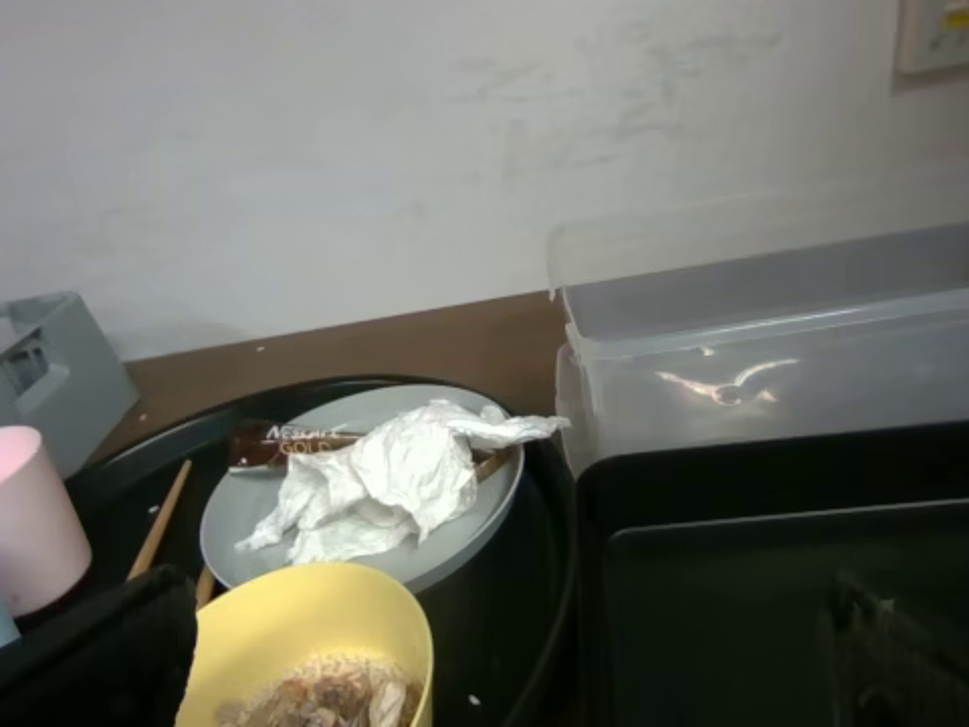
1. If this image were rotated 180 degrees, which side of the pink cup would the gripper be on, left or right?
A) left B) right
A)
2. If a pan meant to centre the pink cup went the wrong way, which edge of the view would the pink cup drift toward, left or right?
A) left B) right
A)
